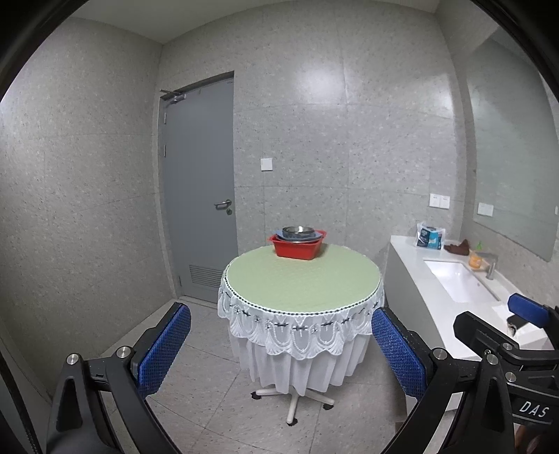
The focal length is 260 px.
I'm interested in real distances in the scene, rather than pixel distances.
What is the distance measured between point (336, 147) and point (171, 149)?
1301mm

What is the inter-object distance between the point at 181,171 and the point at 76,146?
90.0cm

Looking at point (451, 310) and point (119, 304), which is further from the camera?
point (119, 304)

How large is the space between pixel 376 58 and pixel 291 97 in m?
0.654

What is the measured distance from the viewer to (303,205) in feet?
5.296

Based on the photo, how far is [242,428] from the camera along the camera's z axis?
1.035 m

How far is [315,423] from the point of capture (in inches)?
41.59

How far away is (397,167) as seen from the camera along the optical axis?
134.9 cm

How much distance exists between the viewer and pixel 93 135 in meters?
1.190

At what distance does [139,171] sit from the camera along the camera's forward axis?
1686mm

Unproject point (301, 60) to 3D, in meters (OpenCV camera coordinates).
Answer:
(0.180, -1.219, 1.270)

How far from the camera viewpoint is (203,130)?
5.388ft

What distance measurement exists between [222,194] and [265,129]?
573 millimetres

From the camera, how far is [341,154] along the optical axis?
1.433m

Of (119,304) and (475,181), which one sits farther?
(119,304)

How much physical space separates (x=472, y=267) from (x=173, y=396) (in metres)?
1.944

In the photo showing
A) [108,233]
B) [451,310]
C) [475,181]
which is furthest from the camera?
[108,233]

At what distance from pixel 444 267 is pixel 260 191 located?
4.235ft

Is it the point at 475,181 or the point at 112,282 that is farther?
the point at 112,282

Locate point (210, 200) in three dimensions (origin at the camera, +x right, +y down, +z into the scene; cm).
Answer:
(-49.1, -33.5, 181.1)

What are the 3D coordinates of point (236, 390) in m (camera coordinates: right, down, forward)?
(-0.232, 0.899, 1.289)

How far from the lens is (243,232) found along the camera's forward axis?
181.9 centimetres

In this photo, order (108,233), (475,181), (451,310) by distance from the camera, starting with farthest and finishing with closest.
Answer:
(108,233) > (475,181) > (451,310)
